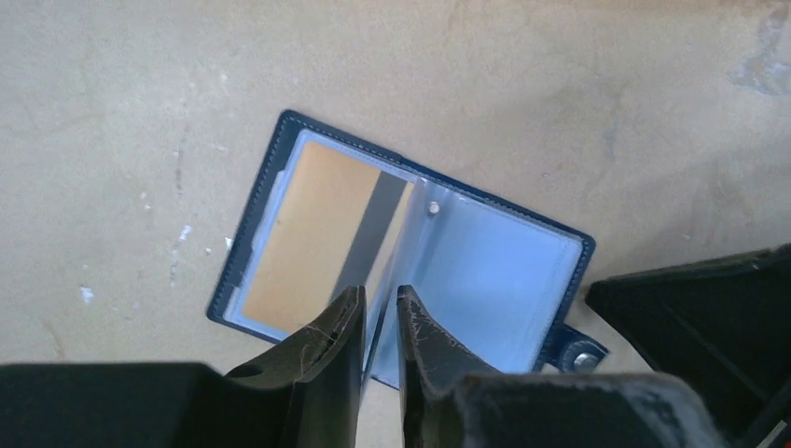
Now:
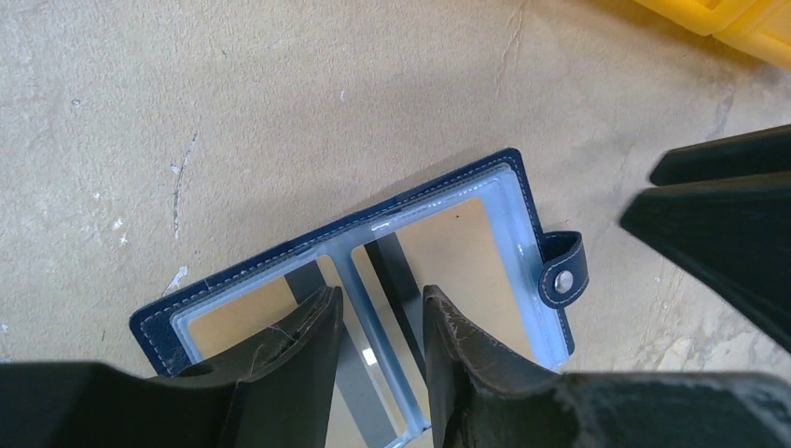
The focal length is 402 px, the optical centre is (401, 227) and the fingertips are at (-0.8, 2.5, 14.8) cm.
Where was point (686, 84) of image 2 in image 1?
[703, 7]
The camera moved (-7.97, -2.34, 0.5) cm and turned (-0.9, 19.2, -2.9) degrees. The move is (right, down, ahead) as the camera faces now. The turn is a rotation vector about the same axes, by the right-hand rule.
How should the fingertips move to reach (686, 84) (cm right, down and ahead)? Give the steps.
Match in image 1: (703, 7)
Lens distortion: small
Without the rotation = (703, 7) rotated by (0.9, -19.2, 2.9) degrees = (539, 46)
Shift in x = 539 - 686 = -147 px
Pixels from centre = 539 - 401 = 138 px
Depth = (focal length · move right - pixels from centre · move ahead) / shift = (402 · (-7.97) - 138 · 0.5) / (-147) = (-3203.94 - 69) / (-147) = -3272.94 / (-147) = 22.3 cm
Right of the camera ≈ 16.1 cm
Down from the camera ≈ -8.0 cm
From the fingertips = (right, down, depth) - fingertips = (16.1, -8.0, 22.3) - (-0.8, 2.5, 14.8) = (16.9, -10.5, 7.5) cm
Between the fingers? no
